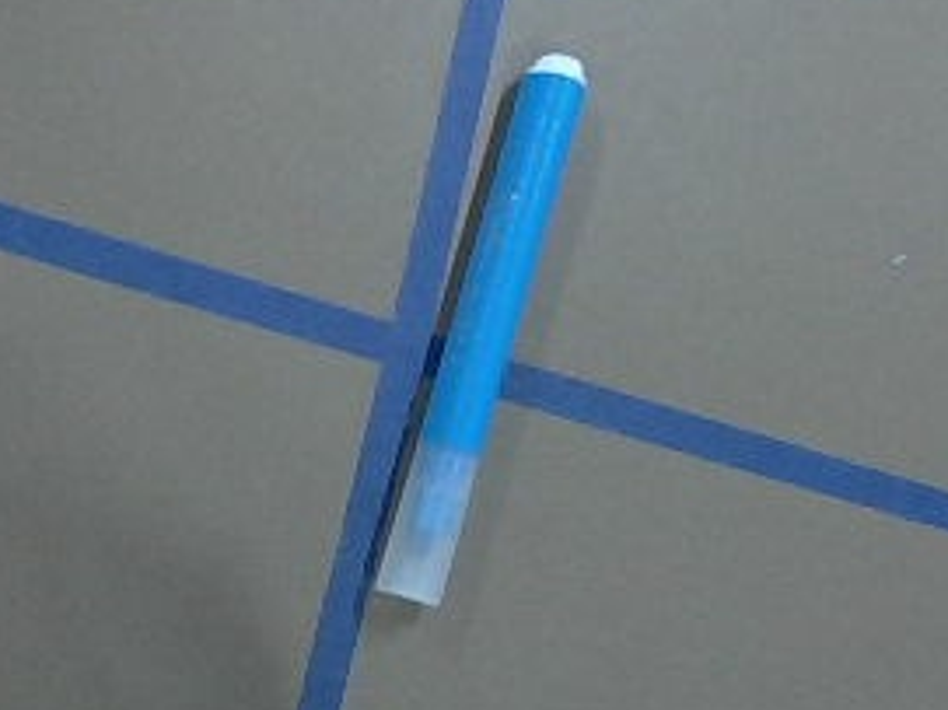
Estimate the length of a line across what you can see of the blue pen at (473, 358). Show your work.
True span ≈ 13.2 cm
Endpoints: (406, 595), (560, 57)
Apparent span = sqrt((560 - 406)^2 + (595 - 57)^2) = 560 px
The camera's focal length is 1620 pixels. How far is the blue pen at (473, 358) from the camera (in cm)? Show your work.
Distance = focal length * true span / apparent span = 1620 * 13.2 / 560 = 38.2 cm
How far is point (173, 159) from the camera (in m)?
0.369
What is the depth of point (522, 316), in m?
0.391
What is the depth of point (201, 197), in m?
0.370
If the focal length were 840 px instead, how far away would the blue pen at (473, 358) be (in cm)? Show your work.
Distance = focal length * true span / apparent span = 840 * 13.2 / 560 = 19.8 cm
